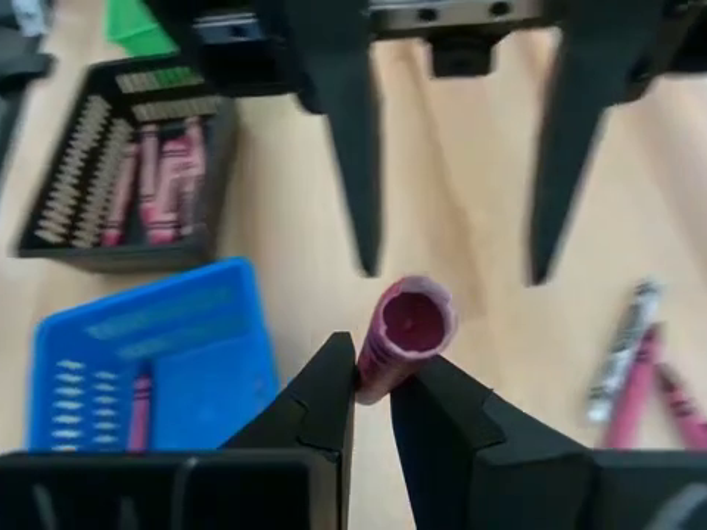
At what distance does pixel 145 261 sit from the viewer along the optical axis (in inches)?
10.39

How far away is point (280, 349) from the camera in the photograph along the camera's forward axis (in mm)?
264

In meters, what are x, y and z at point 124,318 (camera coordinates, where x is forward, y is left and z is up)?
(0.237, 0.116, -0.027)

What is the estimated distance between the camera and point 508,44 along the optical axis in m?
0.349

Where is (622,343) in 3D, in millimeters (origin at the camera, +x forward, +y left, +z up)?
(236, -130, -38)

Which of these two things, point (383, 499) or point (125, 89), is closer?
point (383, 499)

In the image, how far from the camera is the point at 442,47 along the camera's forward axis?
15.7cm

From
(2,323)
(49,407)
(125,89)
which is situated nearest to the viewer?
(49,407)

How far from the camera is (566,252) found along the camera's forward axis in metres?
0.267

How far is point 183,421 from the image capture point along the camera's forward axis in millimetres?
250

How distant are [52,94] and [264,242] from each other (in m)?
0.269

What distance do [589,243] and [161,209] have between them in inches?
10.33

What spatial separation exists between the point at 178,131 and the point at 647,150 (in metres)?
0.311

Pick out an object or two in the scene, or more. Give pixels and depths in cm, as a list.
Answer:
- maroon crayon (401, 331): 6.5 cm

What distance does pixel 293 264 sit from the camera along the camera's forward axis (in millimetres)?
289

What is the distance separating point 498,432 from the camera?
2.49 inches

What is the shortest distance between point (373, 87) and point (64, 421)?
0.209m

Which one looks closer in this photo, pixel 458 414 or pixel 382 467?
pixel 458 414
